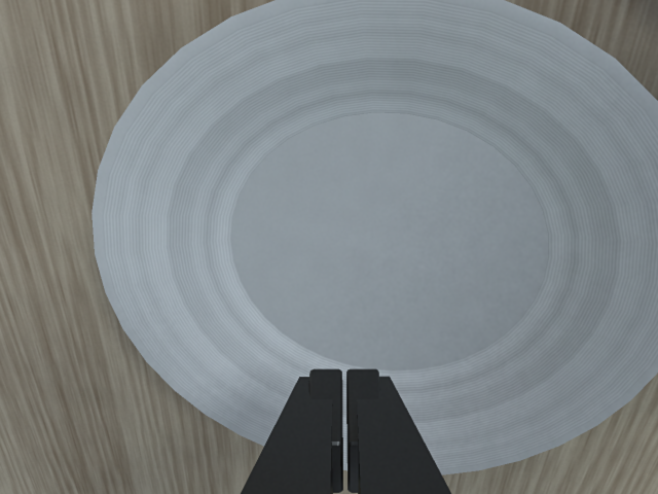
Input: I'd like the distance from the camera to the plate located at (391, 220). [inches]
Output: 7.8 inches.
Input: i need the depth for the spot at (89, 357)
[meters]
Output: 0.257 meters.
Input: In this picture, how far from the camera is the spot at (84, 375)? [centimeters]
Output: 26.4 centimeters.
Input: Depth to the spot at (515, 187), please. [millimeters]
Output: 187 millimeters.
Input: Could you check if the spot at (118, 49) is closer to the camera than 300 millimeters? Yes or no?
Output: Yes.
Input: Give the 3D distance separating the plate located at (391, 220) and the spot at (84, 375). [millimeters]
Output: 146 millimeters.
